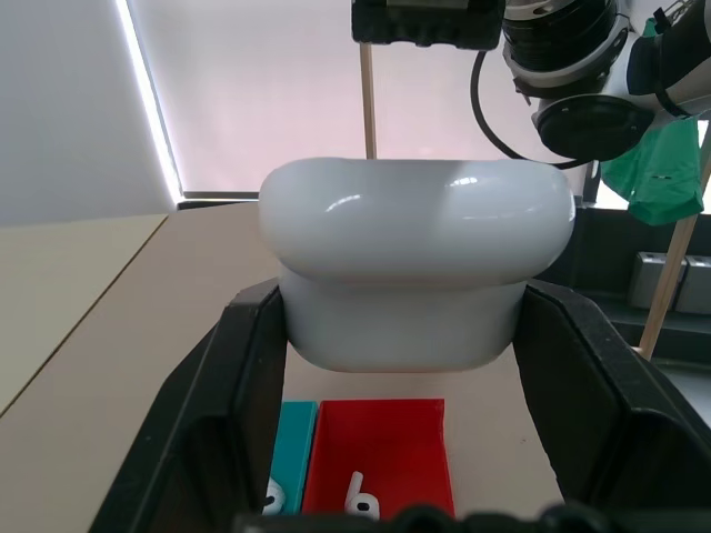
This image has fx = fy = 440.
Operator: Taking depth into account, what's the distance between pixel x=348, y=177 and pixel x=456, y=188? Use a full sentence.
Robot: Taking depth into account, pixel x=348, y=177 and pixel x=456, y=188 are 1.9 cm apart.
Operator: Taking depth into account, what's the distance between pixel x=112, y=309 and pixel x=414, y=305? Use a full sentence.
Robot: Taking depth into account, pixel x=112, y=309 and pixel x=414, y=305 are 41.7 cm apart.
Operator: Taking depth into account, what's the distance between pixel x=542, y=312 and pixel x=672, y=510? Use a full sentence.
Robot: Taking depth into account, pixel x=542, y=312 and pixel x=672, y=510 are 3.5 cm apart.
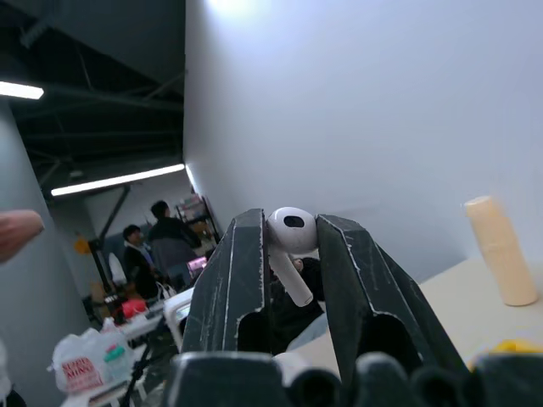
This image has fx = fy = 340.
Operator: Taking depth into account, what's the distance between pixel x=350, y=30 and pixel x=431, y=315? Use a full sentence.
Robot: Taking depth into account, pixel x=350, y=30 and pixel x=431, y=315 are 105.3 cm apart.
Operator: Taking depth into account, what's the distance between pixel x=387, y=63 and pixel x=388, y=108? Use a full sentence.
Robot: Taking depth into account, pixel x=387, y=63 and pixel x=388, y=108 are 11.5 cm apart.
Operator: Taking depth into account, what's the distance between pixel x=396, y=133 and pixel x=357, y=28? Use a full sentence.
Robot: Taking depth into account, pixel x=396, y=133 and pixel x=357, y=28 are 31.4 cm apart.
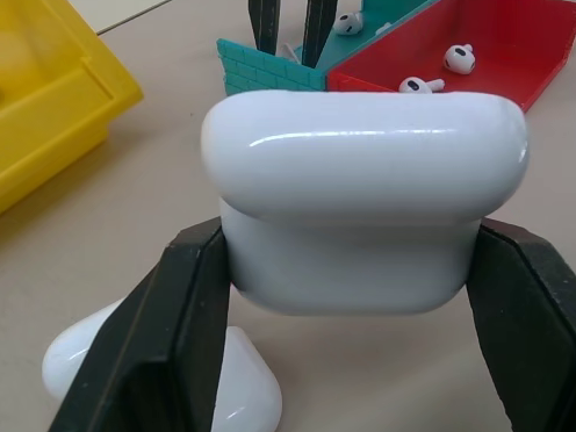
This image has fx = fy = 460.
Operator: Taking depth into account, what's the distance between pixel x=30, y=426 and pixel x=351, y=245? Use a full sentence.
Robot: Taking depth into account, pixel x=30, y=426 and pixel x=351, y=245 are 11.2 cm apart.
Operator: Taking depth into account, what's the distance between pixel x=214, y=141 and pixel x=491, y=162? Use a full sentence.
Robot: Taking depth into account, pixel x=214, y=141 and pixel x=491, y=162 are 4.2 cm apart.
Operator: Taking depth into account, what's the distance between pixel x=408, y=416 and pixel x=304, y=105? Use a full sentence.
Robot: Taking depth into account, pixel x=408, y=416 and pixel x=304, y=105 are 8.8 cm apart.
